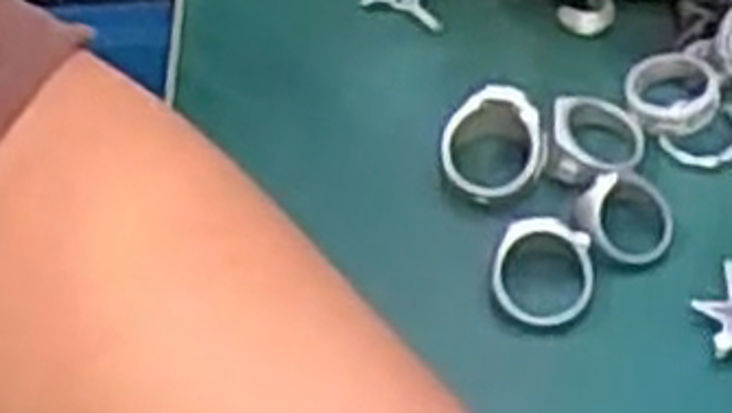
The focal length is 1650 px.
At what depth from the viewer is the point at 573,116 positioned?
39.4 centimetres

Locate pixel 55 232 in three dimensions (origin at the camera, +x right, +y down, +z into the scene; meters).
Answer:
(-0.055, 0.005, 0.302)

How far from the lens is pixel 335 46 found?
42.0 cm

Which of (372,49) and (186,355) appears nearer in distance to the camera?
(186,355)

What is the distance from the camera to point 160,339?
292mm

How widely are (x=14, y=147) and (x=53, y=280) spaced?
0.03 m

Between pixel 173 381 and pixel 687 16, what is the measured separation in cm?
19.2

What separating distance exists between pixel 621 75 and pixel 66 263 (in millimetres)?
165

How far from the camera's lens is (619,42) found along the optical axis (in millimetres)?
425

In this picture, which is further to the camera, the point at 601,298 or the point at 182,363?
the point at 601,298

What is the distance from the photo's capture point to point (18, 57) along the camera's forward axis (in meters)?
0.33

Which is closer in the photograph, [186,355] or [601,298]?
[186,355]

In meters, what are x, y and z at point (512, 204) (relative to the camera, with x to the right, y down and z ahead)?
(0.034, 0.000, 0.386)

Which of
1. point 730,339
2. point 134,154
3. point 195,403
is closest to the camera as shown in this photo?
point 195,403

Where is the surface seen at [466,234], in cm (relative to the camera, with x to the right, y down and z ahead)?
(2.3, 0.7, 38.4)

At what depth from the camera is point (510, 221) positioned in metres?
0.38

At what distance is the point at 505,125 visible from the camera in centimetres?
39.6

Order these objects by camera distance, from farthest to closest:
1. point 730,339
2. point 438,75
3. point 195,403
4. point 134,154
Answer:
point 438,75 > point 730,339 > point 134,154 > point 195,403

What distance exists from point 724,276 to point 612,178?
3.4 cm

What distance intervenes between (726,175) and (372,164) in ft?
0.28

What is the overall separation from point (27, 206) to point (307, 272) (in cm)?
5.2

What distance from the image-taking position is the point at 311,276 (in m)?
0.31

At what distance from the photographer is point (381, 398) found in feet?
0.95
